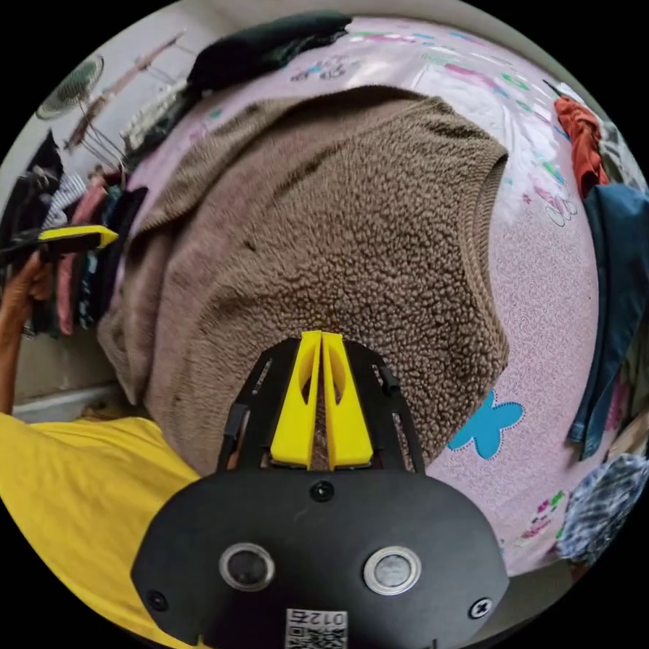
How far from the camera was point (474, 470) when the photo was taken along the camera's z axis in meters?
0.140

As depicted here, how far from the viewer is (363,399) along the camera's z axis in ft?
0.252

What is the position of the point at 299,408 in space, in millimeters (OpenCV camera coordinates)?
(-9, 32, 73)

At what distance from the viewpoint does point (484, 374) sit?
0.132m

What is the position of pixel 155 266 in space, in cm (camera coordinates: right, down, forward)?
(-24.8, -8.8, 23.2)

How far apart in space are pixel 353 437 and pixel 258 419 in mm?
35

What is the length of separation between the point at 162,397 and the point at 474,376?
35.9cm

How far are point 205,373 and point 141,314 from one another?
167 millimetres

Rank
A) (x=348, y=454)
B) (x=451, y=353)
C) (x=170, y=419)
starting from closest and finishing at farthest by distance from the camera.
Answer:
(x=348, y=454) → (x=451, y=353) → (x=170, y=419)

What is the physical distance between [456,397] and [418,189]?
17.9 cm

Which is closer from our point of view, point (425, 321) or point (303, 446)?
point (303, 446)

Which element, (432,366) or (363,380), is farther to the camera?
(432,366)

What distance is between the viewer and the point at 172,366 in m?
0.210

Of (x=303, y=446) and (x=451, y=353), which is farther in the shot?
(x=451, y=353)

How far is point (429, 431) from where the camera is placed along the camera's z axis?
0.140 metres

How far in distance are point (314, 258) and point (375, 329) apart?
0.073 meters

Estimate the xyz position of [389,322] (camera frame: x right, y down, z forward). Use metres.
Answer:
(0.050, -0.002, 0.152)

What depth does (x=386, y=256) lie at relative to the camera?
15.3cm

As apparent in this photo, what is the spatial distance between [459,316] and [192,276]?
285 millimetres

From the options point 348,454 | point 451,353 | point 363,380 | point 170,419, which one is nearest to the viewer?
point 348,454

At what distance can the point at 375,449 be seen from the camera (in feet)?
0.196

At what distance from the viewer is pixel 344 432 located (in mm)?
65

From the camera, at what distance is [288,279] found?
0.539 ft
